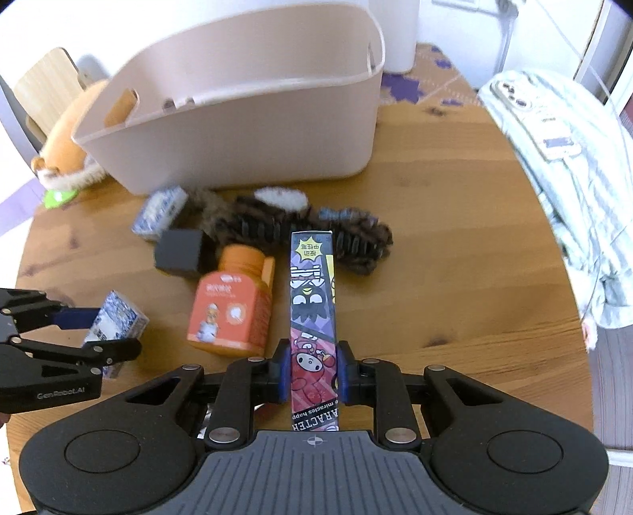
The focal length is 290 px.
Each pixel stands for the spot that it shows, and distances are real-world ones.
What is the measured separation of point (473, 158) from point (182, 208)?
11.15 inches

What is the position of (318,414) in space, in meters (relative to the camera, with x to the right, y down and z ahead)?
(0.001, 0.061, 0.099)

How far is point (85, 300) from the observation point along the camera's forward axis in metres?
0.227

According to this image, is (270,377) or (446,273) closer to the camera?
(270,377)

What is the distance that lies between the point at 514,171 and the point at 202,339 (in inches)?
12.38

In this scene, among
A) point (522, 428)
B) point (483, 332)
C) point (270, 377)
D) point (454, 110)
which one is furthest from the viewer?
point (454, 110)

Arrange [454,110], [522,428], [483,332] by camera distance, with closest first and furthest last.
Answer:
1. [522,428]
2. [483,332]
3. [454,110]

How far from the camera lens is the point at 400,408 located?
0.197 feet

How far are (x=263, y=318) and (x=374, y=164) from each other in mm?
164

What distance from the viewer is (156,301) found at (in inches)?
8.59

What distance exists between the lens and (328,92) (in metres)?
0.155

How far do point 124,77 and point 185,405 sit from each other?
37.8 cm

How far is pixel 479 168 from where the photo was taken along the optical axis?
0.233 meters

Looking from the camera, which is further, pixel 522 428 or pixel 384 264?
pixel 384 264

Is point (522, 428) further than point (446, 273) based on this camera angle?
No

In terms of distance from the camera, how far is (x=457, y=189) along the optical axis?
22.6cm

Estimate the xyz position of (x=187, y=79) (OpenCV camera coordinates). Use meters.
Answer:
(-0.178, -0.247, 0.310)

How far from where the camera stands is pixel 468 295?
190mm

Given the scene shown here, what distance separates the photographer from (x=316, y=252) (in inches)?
4.93

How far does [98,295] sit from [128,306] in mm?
88

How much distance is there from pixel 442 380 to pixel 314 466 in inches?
1.84

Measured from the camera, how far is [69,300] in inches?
9.07

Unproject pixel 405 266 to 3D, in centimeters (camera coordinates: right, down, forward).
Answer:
(6.6, 0.7, 20.5)
